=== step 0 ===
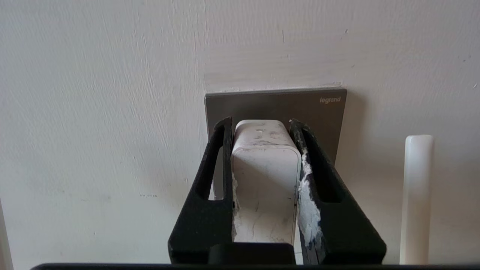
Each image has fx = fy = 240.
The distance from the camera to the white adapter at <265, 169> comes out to 95mm.
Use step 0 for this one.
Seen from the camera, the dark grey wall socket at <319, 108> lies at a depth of 149mm.
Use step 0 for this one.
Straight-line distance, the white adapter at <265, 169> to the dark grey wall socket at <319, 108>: 73mm.
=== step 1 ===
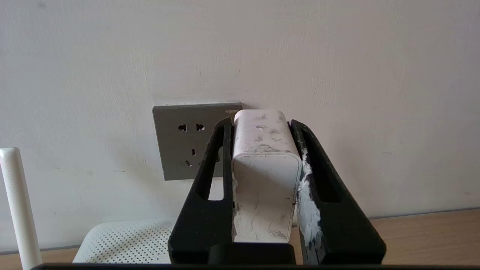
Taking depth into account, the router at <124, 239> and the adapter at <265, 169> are 263mm apart.
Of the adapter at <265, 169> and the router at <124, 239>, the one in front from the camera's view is the adapter.
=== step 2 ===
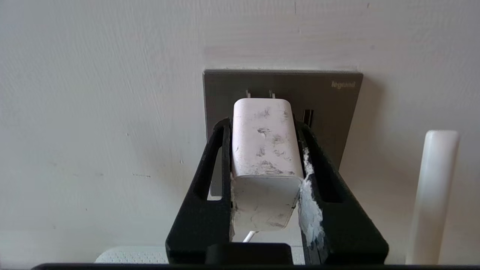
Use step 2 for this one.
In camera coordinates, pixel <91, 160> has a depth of 166mm.
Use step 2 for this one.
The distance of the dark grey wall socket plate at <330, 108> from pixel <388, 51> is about 41mm.
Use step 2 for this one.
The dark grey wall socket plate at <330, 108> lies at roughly 138mm from the camera.
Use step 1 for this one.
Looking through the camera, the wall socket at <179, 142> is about 250mm away.
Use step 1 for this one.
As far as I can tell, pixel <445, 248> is 324mm from the camera.
